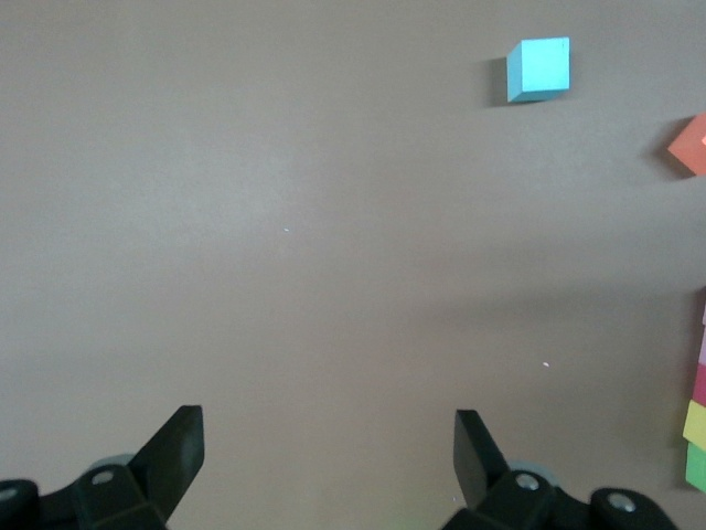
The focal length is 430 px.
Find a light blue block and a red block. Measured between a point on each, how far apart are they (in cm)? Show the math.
Light blue block: at (537, 63), depth ≈ 53.4 cm
Red block: at (687, 148), depth ≈ 56.5 cm
Difference across the image ≈ 23.5 cm
Depth difference = 56.5 - 53.4 = 3.1 cm
Distance = √(difference across the image² + depth difference²) = √(23.5² + 3.1²) = 23.7 cm
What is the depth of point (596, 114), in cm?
59.6
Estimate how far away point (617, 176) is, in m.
0.605
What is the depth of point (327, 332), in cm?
64.5
